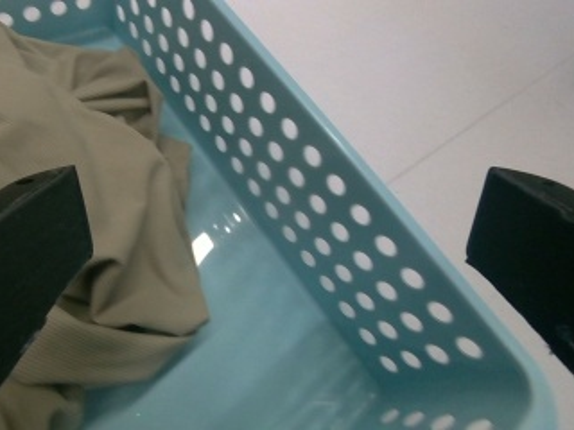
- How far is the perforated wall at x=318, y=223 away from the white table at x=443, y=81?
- approx. 21.8 cm
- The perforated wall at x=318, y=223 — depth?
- approx. 17.2 cm
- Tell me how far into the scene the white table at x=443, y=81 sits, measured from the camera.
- approx. 32.3 cm
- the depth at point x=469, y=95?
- approx. 32.6 cm
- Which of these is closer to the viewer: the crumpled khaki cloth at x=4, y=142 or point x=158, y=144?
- the crumpled khaki cloth at x=4, y=142
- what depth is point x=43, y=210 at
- approx. 6.7 cm
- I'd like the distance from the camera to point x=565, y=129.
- approx. 34.7 cm
